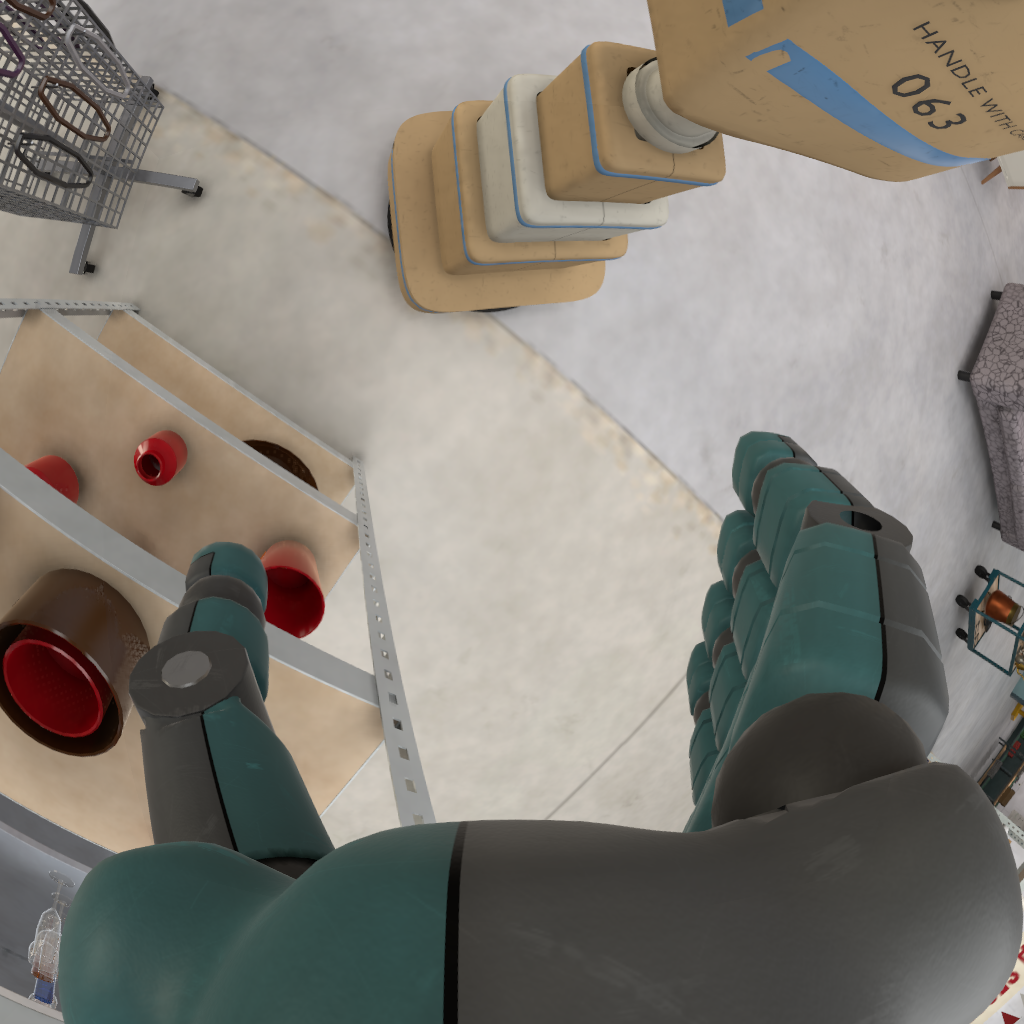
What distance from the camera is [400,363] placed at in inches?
52.53

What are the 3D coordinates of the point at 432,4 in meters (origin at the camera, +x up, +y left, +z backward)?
(1.430, 0.224, -0.966)

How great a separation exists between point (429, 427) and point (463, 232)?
641mm

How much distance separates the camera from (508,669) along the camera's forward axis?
1793mm

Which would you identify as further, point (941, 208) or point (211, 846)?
point (941, 208)

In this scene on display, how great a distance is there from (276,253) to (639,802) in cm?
281.6

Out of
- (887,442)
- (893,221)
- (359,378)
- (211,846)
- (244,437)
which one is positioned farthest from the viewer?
(887,442)

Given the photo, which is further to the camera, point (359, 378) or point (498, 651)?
point (498, 651)

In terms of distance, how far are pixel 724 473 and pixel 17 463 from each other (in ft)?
6.287

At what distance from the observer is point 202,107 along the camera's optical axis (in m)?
0.907

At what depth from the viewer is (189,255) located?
3.457 feet

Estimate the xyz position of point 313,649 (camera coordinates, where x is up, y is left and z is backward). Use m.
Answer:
(-0.138, 0.199, -0.485)

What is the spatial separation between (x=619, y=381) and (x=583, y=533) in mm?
501

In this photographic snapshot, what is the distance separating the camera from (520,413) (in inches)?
58.50

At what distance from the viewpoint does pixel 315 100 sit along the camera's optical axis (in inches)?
39.45

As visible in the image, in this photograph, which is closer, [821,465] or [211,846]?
[211,846]

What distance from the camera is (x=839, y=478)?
112 millimetres

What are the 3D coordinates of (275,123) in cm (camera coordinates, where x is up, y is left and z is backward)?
(100.7, 61.3, -99.5)

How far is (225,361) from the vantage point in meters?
1.184

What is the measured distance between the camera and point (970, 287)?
1988 mm

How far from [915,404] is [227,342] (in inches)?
115.70

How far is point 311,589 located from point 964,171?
12.181 feet

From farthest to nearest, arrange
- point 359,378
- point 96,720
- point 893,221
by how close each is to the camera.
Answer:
point 893,221 > point 359,378 > point 96,720
